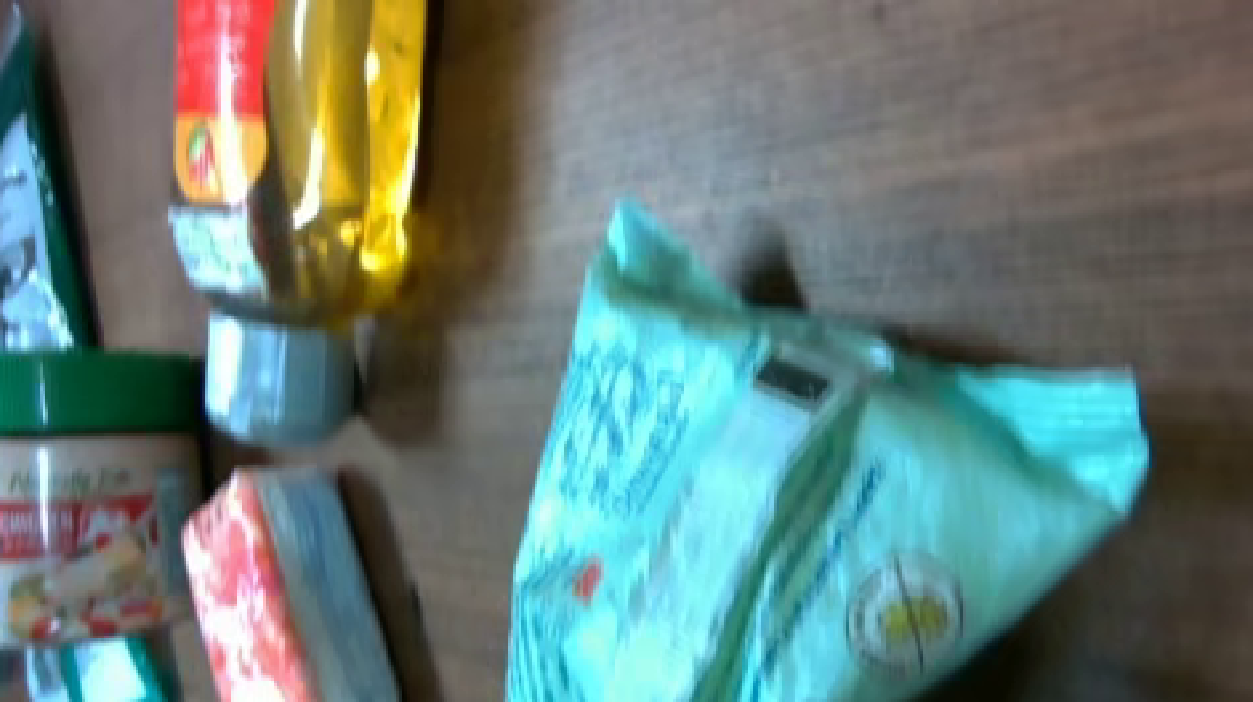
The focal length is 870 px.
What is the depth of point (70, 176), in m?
0.347
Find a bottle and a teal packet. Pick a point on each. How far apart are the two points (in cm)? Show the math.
Bottle: at (299, 67), depth ~ 15.9 cm
Teal packet: at (820, 501), depth ~ 9.8 cm
Offset across the image ~ 11.5 cm
Depth offset = 15.9 - 9.8 = 6.1 cm
Total distance = sqrt(offset across the image**2 + depth offset**2) = sqrt(11.5**2 + 6.1**2) = 13.0 cm
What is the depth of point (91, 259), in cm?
34.1
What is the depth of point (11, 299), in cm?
34.5
